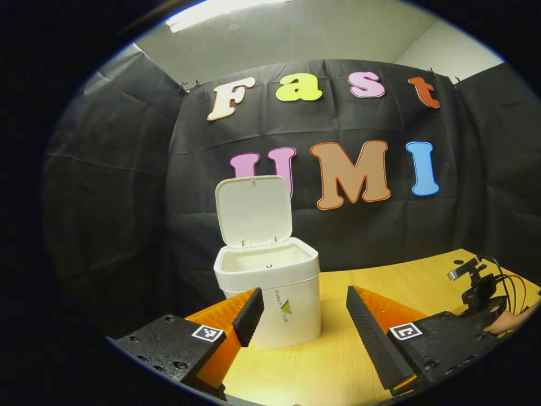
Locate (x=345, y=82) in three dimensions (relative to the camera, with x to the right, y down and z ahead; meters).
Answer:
(0.316, -0.661, 0.604)

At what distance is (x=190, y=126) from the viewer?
876 mm

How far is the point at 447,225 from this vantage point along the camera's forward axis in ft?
1.699

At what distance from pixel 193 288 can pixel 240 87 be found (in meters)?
1.349

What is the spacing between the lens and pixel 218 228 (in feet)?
2.694

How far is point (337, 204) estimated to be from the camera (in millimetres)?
665

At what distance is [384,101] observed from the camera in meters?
0.544

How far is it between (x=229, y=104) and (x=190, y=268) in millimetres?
1043

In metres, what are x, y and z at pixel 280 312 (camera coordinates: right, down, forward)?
(0.009, 0.233, 0.279)

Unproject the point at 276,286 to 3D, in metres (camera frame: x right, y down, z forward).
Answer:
(0.004, 0.160, 0.275)

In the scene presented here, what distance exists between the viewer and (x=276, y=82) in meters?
0.725

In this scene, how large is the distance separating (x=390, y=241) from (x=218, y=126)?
1.026 meters

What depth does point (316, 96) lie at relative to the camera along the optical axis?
66.7 cm

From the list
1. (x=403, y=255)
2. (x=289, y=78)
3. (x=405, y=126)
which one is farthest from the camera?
(x=289, y=78)

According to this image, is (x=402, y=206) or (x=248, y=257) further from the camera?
(x=402, y=206)

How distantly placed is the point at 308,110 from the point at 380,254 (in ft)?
2.610

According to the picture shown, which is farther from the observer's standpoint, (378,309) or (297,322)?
(297,322)

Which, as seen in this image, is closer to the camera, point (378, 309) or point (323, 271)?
point (378, 309)

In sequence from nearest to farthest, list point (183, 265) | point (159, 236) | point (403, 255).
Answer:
point (403, 255) → point (159, 236) → point (183, 265)

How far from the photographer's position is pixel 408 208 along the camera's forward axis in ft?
1.910

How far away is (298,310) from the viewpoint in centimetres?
28.6

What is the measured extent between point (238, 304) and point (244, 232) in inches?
13.06

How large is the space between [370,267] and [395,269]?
126mm
